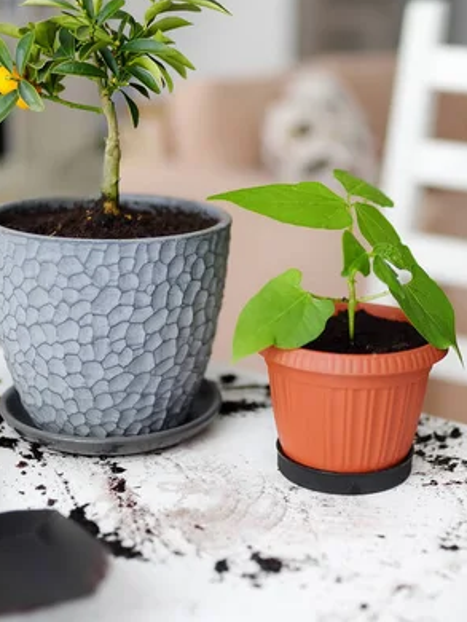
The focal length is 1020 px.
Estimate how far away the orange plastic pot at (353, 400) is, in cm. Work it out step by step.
Opposite edges: (261, 355), (446, 355)
Actual size ~ 12.2 cm
Size in the image = 446 - 261 = 185 px
Distance = focal length * actual size / size in the image = 1020 * 12.2 / 185 = 67.3 cm
